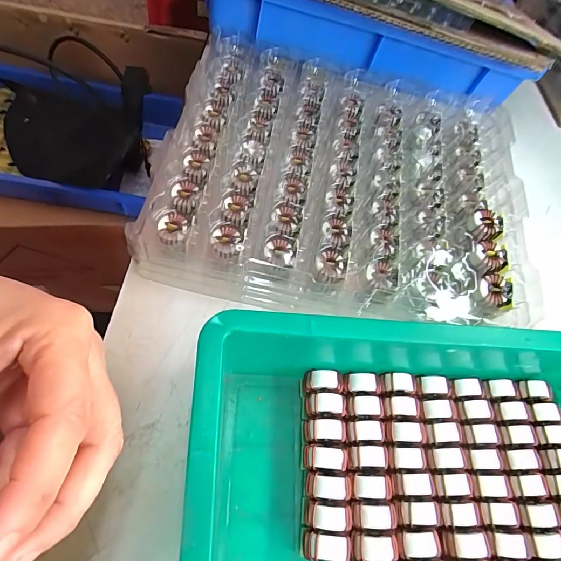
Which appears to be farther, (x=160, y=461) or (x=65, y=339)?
(x=160, y=461)

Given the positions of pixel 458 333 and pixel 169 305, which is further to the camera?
pixel 169 305

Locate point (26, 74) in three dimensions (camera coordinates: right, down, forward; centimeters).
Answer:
(-44.1, -35.9, 64.8)

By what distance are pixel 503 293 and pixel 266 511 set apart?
0.740 ft

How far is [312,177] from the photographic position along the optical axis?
32.1cm

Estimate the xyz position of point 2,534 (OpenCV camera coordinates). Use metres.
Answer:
(-0.072, 0.066, 0.097)

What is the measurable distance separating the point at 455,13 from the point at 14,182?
612 millimetres

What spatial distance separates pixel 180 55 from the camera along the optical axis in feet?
2.052

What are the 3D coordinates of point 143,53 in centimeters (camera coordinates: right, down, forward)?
(-23.2, -38.5, 63.1)

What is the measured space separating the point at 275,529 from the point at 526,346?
7.40 inches

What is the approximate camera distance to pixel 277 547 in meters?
0.223

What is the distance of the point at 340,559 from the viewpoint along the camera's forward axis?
203mm

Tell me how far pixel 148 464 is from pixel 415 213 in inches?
10.89

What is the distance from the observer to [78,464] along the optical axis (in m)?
0.127

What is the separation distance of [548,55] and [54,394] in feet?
1.648

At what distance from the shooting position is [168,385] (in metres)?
0.254

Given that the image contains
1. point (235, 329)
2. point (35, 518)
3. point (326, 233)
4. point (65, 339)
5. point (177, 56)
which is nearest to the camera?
point (35, 518)

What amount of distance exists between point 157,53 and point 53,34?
0.160 meters

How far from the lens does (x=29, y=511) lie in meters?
0.101

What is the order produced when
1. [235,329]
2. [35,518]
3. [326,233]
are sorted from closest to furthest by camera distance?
[35,518] < [235,329] < [326,233]

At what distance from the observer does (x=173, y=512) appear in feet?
0.739

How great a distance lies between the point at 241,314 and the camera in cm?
20.4
